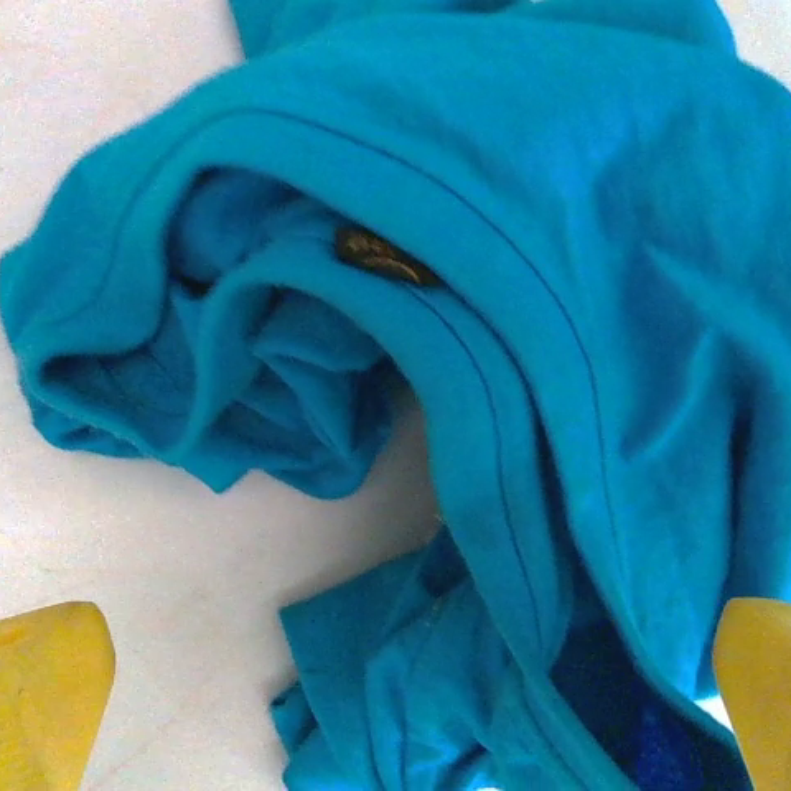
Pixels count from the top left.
side offset from the fingertips to the blue cloth near 633,361 (millimeters; use signs: + is right): 42
Image up/down needed from the gripper axis for the blue cloth near 633,361: up
the blue cloth near 633,361 camera depth (millimeters): 123
